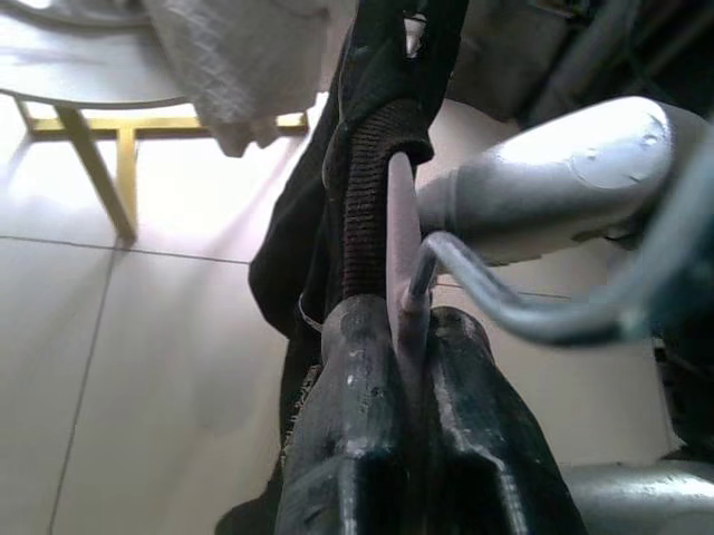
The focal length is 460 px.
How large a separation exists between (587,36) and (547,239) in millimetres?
742

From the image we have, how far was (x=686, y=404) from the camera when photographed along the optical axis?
0.847 ft

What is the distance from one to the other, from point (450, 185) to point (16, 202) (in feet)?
2.738

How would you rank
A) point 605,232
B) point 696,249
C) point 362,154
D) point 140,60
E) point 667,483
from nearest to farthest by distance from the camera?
point 696,249, point 362,154, point 667,483, point 605,232, point 140,60

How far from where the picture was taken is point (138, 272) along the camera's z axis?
0.824 metres

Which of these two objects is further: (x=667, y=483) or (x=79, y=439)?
(x=79, y=439)

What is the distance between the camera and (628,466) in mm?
259

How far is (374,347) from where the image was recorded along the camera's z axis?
0.232ft

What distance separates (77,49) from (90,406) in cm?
56.8

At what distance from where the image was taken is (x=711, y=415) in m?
0.243

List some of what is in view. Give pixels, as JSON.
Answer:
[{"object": "hanger", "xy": [491, 302]}]

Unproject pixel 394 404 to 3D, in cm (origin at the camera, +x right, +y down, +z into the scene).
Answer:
(0.5, 1.9, 6.2)

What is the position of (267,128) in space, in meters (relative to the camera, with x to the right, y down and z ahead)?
(-0.101, -0.157, 0.498)

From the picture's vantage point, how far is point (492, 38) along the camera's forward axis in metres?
0.900

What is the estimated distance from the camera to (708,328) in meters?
0.234

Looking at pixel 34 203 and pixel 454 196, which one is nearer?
pixel 454 196

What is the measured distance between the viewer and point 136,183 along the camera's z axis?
2.837 ft

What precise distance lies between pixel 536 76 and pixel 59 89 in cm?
86.2
